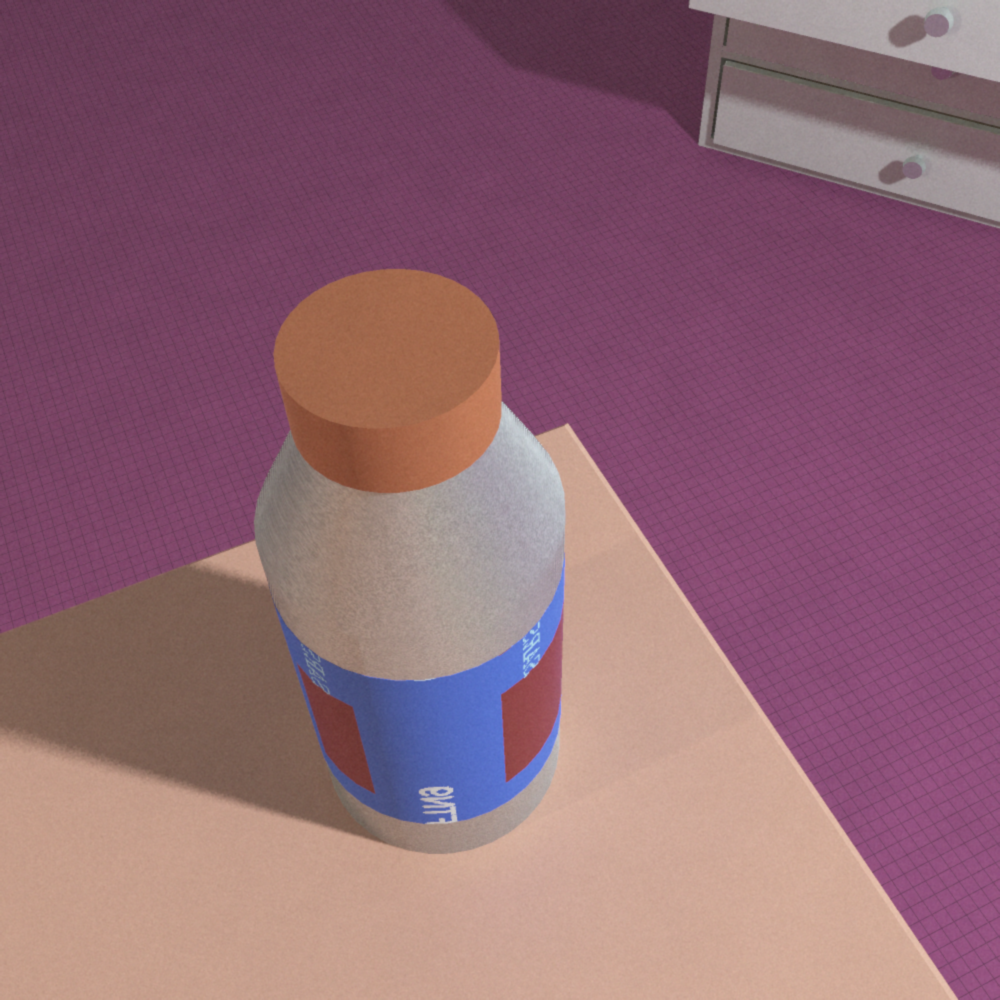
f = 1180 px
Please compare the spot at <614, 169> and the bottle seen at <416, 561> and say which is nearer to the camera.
bottle seen at <416, 561>

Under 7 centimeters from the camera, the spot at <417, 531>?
no

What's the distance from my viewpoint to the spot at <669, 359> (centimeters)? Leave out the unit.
137.3

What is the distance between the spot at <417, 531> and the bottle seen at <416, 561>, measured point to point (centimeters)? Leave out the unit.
0.5

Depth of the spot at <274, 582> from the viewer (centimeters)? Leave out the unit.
17.6

